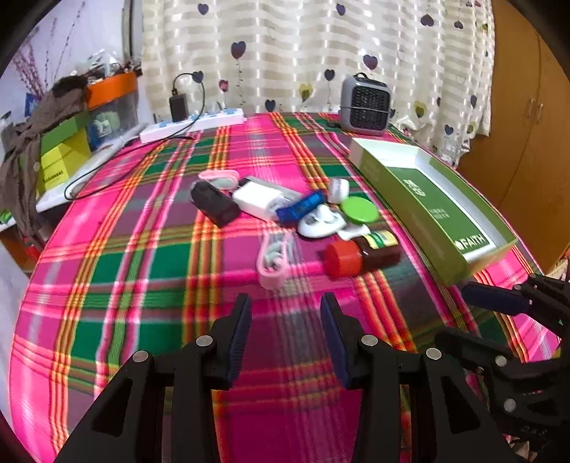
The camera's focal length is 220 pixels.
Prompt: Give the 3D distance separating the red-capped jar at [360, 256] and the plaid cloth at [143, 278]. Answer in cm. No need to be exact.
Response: 18 centimetres

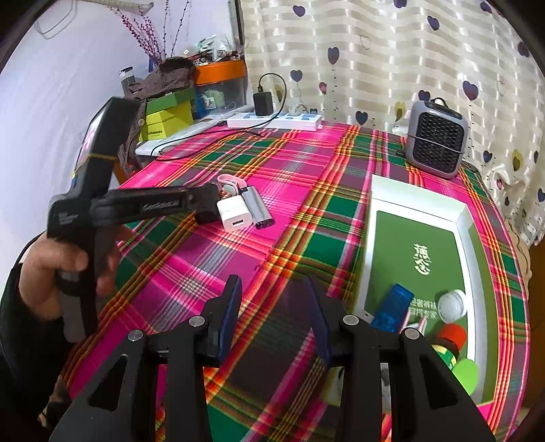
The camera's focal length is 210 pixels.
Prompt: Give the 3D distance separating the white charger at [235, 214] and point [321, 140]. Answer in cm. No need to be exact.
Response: 29 centimetres

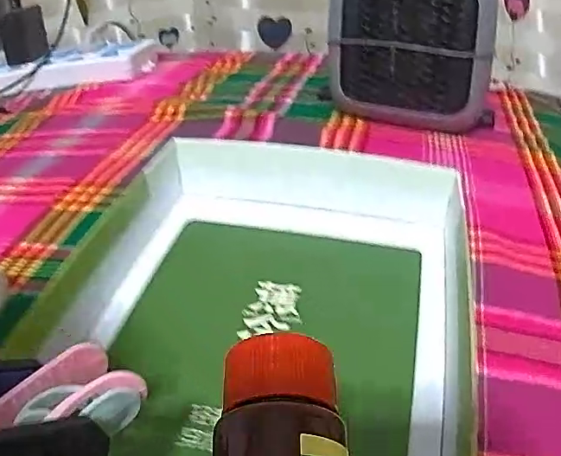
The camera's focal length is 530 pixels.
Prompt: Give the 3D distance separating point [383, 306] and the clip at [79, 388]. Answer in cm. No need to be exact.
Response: 13 centimetres

